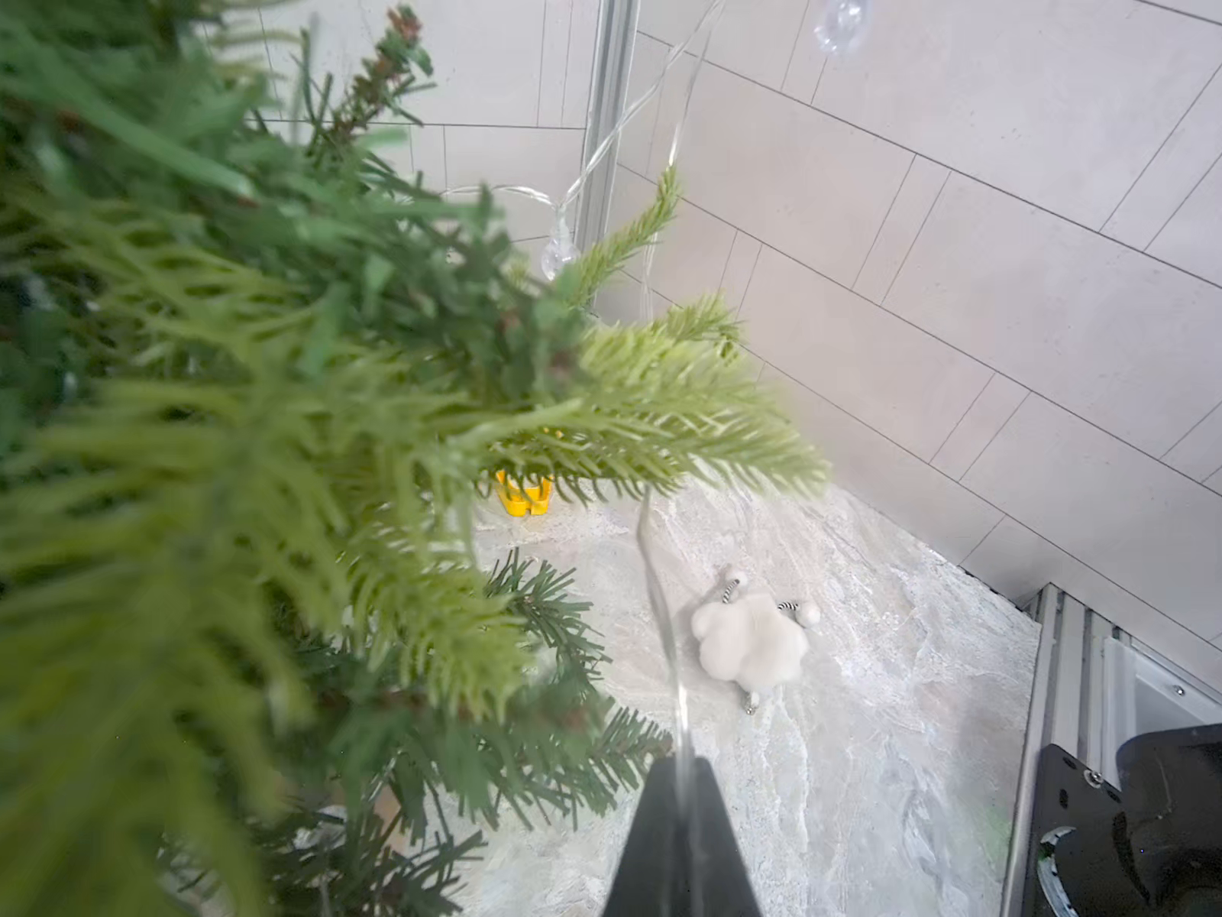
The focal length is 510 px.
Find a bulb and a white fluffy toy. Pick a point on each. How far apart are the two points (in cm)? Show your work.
Bulb: pixel (842, 30), depth ~ 49.1 cm
White fluffy toy: pixel (755, 644), depth ~ 38.8 cm
Offset across the image ~ 53.2 cm
Depth offset = 49.1 - 38.8 = 10.3 cm
Straight-line distance = sqrt(offset across the image**2 + depth offset**2) = sqrt(53.2**2 + 10.3**2) = 54.2 cm
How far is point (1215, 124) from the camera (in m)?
0.382
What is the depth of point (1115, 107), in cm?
41.0
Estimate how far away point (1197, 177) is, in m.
0.398
